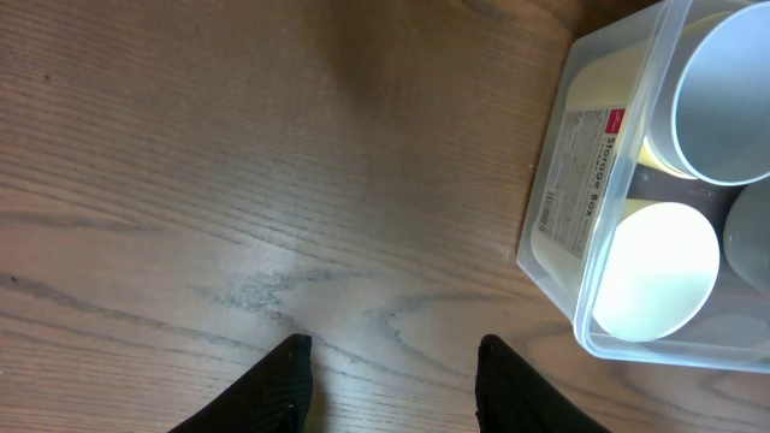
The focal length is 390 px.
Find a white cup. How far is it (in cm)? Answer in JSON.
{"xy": [662, 270], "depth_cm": 20.4}
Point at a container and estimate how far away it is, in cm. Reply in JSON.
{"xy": [619, 90], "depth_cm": 18.9}
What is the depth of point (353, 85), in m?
0.245
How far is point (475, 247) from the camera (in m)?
0.285
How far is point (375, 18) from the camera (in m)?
0.236
